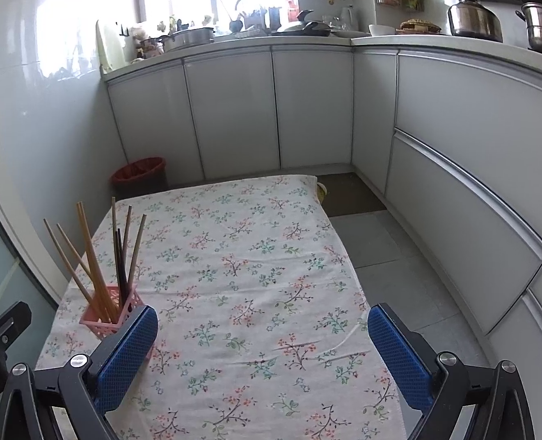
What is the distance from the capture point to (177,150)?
1.166 meters

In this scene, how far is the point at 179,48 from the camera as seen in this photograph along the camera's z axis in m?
0.905

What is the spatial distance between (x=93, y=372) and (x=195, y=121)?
1.201 m

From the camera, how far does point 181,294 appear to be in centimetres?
41.4

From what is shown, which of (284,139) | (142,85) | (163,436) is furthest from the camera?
(284,139)

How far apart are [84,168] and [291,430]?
1.019 meters

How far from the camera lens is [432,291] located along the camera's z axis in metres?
0.708

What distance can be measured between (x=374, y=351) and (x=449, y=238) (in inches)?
21.70

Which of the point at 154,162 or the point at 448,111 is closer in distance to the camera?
the point at 448,111

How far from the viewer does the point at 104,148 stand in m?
0.918

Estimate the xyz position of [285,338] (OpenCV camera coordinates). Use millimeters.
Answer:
(22, 169, 334)

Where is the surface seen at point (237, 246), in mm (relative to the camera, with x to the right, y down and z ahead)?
(-67, 53, 508)

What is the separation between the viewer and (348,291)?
15.34 inches

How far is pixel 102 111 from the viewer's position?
2.903 ft

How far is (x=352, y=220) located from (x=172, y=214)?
2.488 feet

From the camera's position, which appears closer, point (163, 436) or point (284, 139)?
point (163, 436)

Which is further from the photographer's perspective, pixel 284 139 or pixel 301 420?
pixel 284 139

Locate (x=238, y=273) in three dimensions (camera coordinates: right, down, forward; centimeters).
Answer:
(-5.9, 9.7, 45.1)

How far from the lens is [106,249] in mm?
520

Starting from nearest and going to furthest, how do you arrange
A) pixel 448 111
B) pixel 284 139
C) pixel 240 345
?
pixel 240 345 → pixel 448 111 → pixel 284 139

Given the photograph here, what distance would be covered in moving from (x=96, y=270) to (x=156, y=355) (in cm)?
15.6

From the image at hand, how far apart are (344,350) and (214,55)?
1163mm

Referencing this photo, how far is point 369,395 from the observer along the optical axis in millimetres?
243
